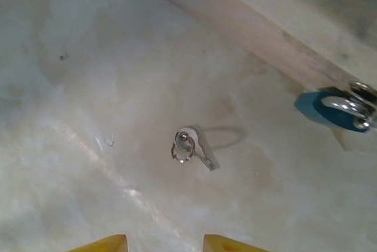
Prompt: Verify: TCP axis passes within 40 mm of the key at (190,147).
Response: Yes

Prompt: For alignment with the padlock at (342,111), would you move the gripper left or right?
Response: right

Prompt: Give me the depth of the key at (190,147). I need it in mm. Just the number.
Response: 155

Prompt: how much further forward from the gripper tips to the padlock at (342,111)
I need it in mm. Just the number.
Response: 28

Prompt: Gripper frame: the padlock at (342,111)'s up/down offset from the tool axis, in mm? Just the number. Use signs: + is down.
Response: -41

